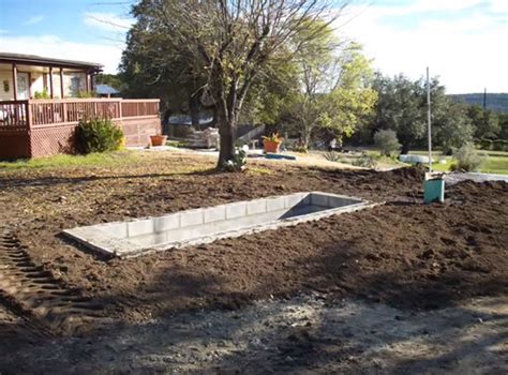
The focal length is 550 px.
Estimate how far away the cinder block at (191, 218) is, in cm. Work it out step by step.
Endpoints: (180, 218), (203, 217)
True span ≈ 31.1 cm
Apparent span = √((203 - 180)² + (218 - 217)²) = 23 px
Depth = focal length · true span / apparent span = 550 · 31.1 / 23 = 743.7 cm
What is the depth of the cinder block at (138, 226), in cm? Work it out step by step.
Endpoints: (127, 229), (153, 224)
True span ≈ 33.4 cm
Apparent span = √((153 - 127)² + (229 - 224)²) = 26 px
Depth = focal length · true span / apparent span = 550 · 33.4 / 26 = 706.5 cm
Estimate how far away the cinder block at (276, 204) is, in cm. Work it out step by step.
Endpoints: (266, 204), (284, 204)
True span ≈ 29.0 cm
Apparent span = 284 - 266 = 18 px
Depth = focal length · true span / apparent span = 550 · 29.0 / 18 = 886.1 cm
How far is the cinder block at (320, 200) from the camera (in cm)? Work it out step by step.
Endpoints: (310, 198), (328, 201)
True span ≈ 29.6 cm
Apparent span = √((328 - 310)² + (201 - 198)²) = 18 px
Depth = focal length · true span / apparent span = 550 · 29.6 / 18 = 904.4 cm
